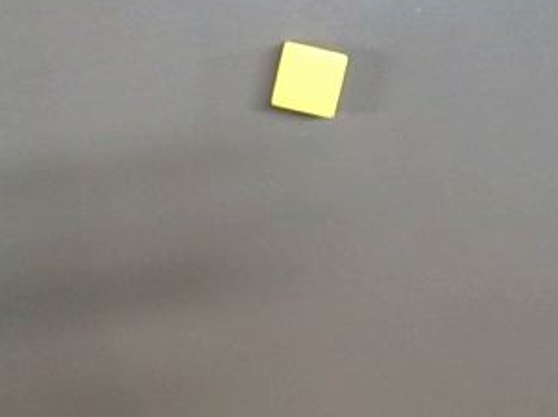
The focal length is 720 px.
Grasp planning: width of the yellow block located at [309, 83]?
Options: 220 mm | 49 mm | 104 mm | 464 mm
49 mm
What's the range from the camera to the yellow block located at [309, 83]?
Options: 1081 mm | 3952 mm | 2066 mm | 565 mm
565 mm
